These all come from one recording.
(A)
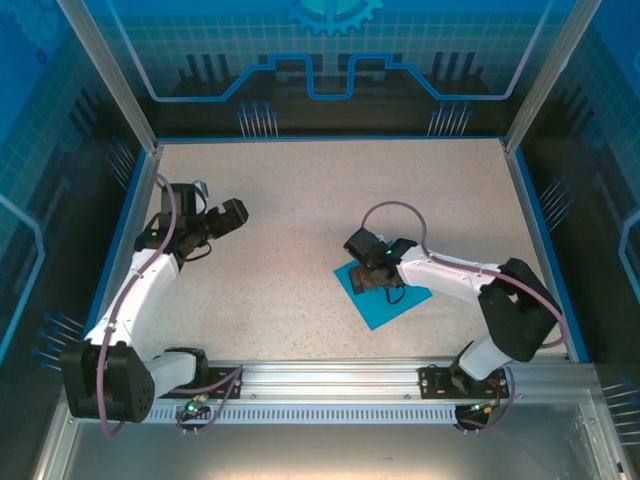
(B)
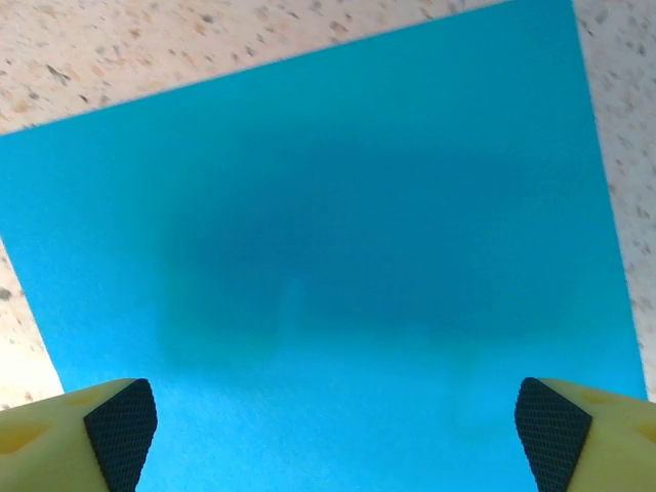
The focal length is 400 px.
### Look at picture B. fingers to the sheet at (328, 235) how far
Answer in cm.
5cm

